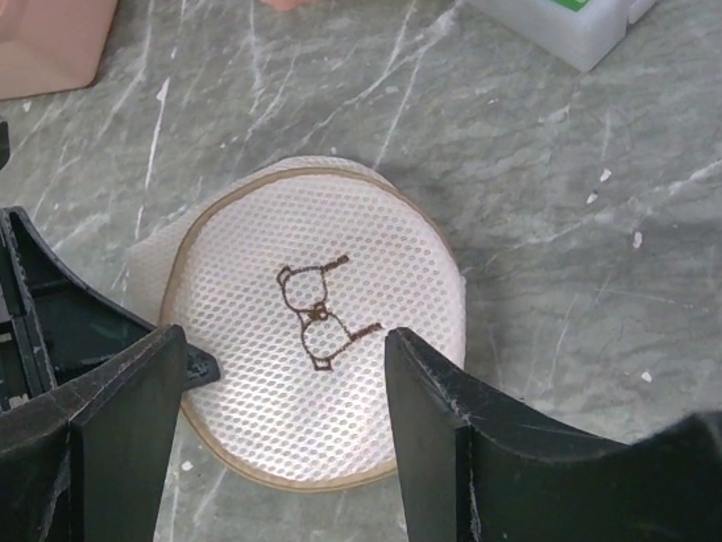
Input: Can you measure the spot at pixel <13, 368> to the spot at pixel <17, 532>? Answer in meters. A rough figure will do. Digits only.
Output: 0.19
Input: Which is farther out, the spot at pixel <13, 368> or the spot at pixel <17, 532>?
Output: spot at pixel <13, 368>
Input: Which one's further back, the spot at pixel <318, 240> or the spot at pixel <249, 157>?
Output: spot at pixel <249, 157>
Input: The spot at pixel <244, 373> — depth? Answer in meters. A rough figure will do. Digits only.
Output: 0.28
